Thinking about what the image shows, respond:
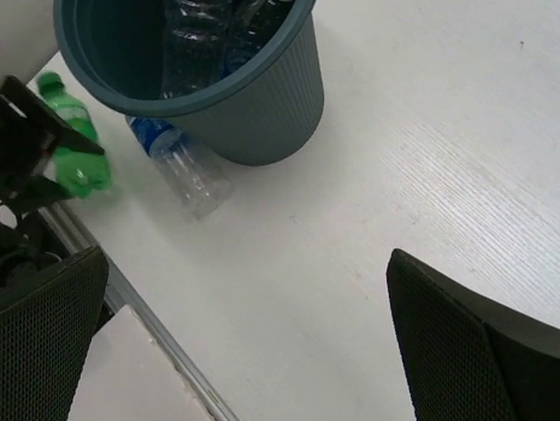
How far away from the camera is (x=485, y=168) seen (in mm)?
515

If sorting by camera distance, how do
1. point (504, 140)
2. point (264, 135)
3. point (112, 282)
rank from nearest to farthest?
point (264, 135), point (504, 140), point (112, 282)

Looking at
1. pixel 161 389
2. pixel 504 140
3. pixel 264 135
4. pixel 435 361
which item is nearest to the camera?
pixel 435 361

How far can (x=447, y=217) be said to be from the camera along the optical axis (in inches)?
20.30

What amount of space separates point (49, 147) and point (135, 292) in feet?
0.724

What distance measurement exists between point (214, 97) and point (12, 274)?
0.328m

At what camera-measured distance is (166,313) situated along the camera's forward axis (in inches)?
22.57

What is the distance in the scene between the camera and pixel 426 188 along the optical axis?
1.730ft

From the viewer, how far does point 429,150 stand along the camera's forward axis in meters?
0.535

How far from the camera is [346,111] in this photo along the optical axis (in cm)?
56.9

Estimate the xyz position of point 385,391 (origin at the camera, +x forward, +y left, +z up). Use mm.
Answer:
(496, -110, -188)

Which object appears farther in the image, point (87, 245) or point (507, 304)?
point (87, 245)

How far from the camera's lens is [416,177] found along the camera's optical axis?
53.2 centimetres

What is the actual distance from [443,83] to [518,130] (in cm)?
9.7

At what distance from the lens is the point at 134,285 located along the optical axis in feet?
1.942

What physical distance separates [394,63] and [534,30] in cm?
15.5

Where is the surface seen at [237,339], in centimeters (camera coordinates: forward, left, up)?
(54.5, 4.9, -14.9)

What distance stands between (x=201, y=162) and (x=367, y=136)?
8.28 inches

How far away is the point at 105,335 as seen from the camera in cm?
58.1

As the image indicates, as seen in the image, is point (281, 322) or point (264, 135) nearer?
point (264, 135)

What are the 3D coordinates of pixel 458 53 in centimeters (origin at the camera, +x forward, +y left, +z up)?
(54.8, -20.7, 18.2)

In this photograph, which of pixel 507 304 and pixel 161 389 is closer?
pixel 507 304

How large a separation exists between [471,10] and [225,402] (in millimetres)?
536
